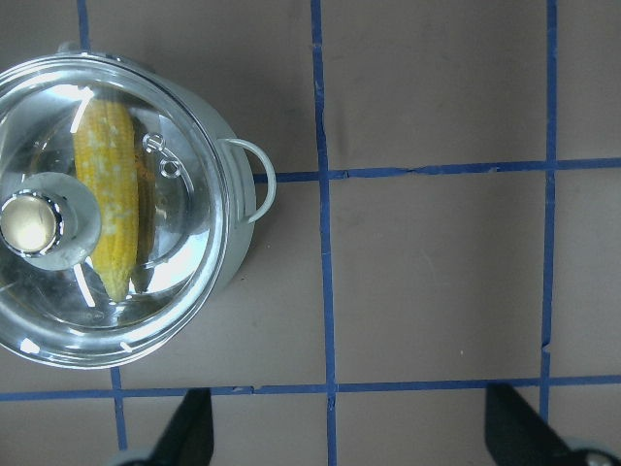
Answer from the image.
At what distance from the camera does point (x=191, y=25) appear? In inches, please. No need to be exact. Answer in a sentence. The estimated depth of point (x=191, y=25) from the camera is 18 in.
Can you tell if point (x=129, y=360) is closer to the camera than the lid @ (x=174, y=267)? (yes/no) yes
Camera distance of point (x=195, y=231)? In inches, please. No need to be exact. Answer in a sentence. From where the picture was taken, point (x=195, y=231) is about 18 in away.
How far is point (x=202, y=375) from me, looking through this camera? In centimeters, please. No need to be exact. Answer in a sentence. From the lens, point (x=202, y=375) is about 51 cm away.
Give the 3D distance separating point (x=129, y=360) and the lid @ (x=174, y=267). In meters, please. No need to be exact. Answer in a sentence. From point (x=129, y=360) to the lid @ (x=174, y=267) it is 0.10 m.
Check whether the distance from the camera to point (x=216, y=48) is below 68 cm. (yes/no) yes
